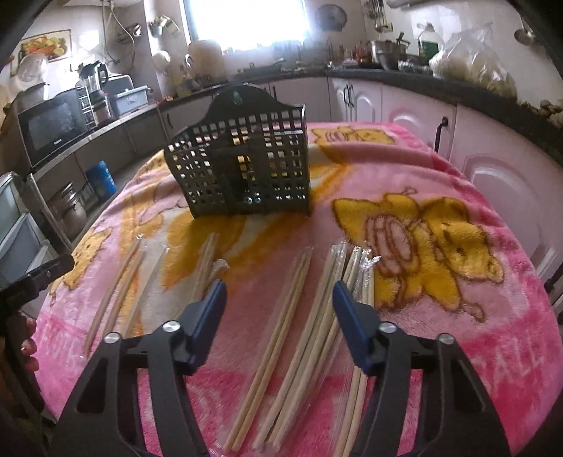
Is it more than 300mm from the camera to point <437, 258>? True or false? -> false
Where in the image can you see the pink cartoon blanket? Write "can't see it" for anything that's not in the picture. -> <457, 316>
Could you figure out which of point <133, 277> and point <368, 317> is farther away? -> From the camera's viewpoint, the farther of point <133, 277> and point <368, 317> is point <133, 277>.
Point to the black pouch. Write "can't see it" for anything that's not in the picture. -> can't see it
